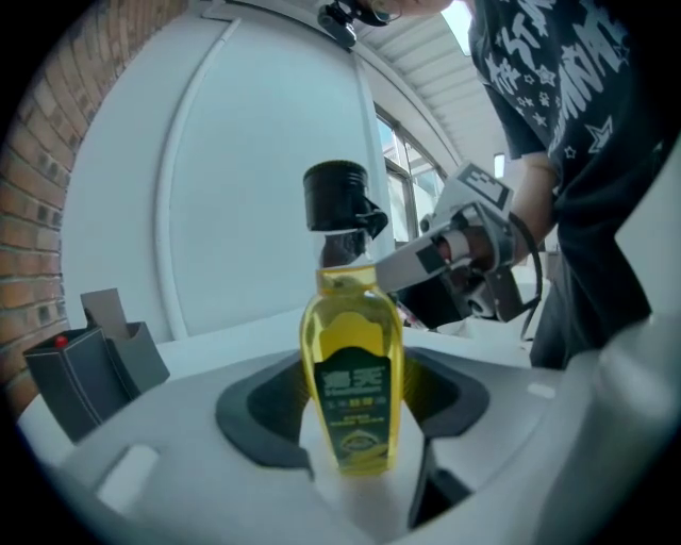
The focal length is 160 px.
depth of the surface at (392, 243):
81.7cm
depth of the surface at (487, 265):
11.1cm
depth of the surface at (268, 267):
48.6cm
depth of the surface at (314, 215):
6.9cm
